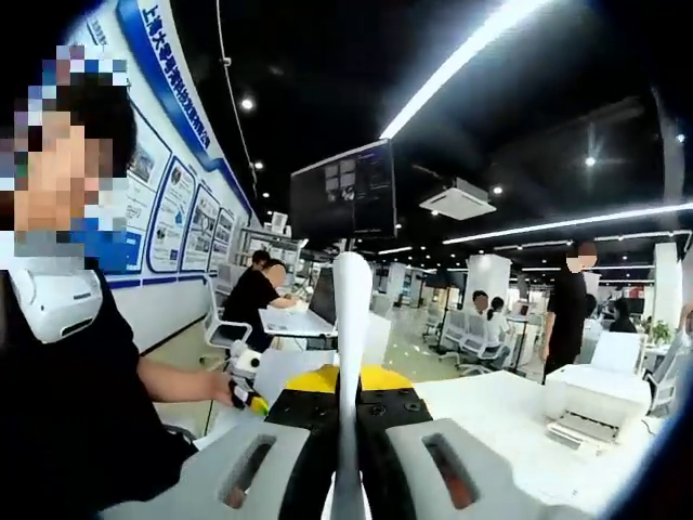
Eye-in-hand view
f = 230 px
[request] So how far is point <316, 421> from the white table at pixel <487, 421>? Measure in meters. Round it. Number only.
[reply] 0.7
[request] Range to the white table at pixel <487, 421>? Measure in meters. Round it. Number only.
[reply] 0.4
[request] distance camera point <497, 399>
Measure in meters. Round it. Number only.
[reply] 0.6
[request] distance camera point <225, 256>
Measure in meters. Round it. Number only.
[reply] 4.0
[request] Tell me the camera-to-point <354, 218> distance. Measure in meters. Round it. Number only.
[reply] 0.8
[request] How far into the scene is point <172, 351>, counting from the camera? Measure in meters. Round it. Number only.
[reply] 1.7
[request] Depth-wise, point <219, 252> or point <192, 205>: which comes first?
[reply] point <192, 205>
